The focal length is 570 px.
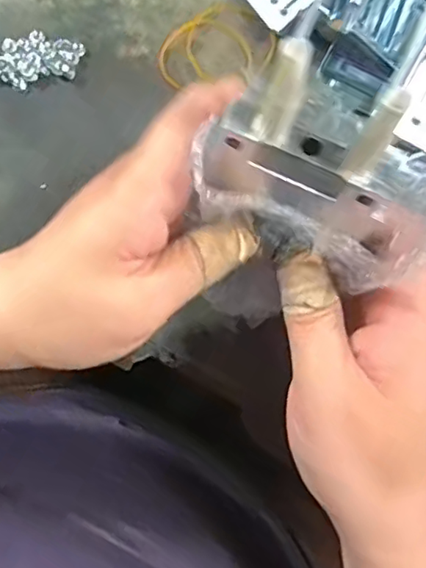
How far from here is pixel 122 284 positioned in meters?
0.193

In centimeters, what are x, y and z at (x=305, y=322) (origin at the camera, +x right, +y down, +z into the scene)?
(3.3, 1.3, 21.7)

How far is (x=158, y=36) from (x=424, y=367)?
0.783 ft

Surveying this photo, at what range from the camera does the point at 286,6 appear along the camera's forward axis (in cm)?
32.6

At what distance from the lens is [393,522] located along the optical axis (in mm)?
220

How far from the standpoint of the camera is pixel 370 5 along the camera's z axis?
0.954ft

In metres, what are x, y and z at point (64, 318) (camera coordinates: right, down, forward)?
(-0.053, 0.011, 0.198)

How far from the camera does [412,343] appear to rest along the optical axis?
20.5 cm

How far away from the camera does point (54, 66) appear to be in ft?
1.030

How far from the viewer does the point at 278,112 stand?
160mm

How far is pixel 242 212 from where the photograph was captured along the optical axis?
0.211m

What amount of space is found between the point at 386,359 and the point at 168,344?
126mm

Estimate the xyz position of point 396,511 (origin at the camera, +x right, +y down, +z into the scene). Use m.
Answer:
(0.063, 0.078, 0.218)

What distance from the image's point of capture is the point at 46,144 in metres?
0.320

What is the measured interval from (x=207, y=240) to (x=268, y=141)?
51mm
